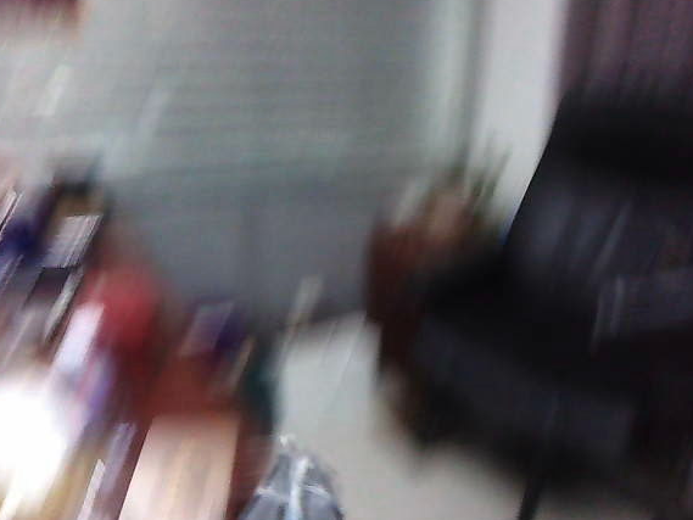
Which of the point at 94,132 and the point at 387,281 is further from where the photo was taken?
the point at 387,281

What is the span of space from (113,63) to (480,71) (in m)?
1.226

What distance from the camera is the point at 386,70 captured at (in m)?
1.873

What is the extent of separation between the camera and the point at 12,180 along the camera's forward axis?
1444mm

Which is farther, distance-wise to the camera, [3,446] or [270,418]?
[270,418]

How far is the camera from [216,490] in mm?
528

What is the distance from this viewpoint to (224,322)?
5.928ft

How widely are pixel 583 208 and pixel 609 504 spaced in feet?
2.598

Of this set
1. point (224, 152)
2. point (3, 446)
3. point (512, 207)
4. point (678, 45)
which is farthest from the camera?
point (512, 207)

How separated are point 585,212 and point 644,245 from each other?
0.554 ft

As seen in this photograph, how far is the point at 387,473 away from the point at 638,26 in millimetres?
1446

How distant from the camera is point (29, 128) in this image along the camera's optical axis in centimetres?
142.8

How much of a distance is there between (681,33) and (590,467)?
108.4 centimetres

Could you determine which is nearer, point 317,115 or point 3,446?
point 3,446

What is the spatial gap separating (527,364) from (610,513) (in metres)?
0.501

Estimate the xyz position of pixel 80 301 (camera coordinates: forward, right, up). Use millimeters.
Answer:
(1112, -530, -83)

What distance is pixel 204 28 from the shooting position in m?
1.564

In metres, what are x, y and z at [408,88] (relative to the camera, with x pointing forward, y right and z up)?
(1.933, 0.217, 0.602)

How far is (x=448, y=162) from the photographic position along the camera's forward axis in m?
2.113

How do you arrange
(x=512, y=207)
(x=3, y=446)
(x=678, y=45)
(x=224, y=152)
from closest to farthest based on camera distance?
(x=3, y=446) < (x=678, y=45) < (x=224, y=152) < (x=512, y=207)

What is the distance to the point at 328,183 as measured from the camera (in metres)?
1.882

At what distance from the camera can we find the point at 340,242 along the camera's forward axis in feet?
6.468

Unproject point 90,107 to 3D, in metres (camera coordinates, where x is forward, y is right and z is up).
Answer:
(1.482, -0.682, 0.407)
